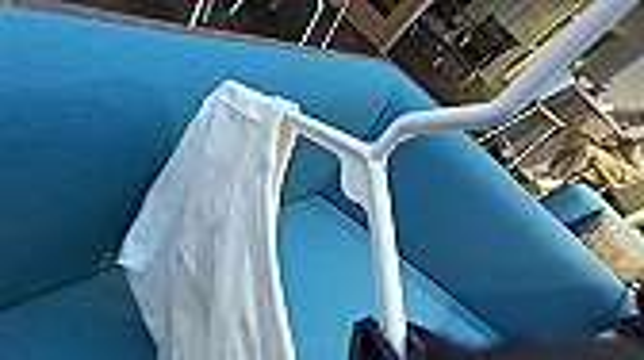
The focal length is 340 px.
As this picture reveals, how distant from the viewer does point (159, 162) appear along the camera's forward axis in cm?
39.6

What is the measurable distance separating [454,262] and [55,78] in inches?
35.96

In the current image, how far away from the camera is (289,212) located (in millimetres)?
783

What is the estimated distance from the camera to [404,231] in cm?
90.7

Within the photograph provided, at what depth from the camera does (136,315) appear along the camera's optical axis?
0.472 m

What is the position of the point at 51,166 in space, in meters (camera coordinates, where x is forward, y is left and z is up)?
(0.306, 0.238, 0.021)

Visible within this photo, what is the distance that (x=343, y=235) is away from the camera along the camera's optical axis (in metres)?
0.843

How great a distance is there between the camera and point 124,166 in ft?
1.194

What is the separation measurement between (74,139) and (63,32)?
9.2cm

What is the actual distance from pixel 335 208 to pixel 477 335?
53.2cm

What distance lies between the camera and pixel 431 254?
3.028 ft

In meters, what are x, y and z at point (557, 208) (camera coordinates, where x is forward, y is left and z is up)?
(1.616, -1.135, -0.091)

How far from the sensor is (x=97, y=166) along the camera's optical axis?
341 millimetres

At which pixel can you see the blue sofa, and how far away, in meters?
(82, 143), 0.312 meters

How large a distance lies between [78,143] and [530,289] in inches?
40.85

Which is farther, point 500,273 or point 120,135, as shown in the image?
point 500,273

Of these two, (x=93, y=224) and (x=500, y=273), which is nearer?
(x=93, y=224)

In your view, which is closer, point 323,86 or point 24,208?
point 24,208
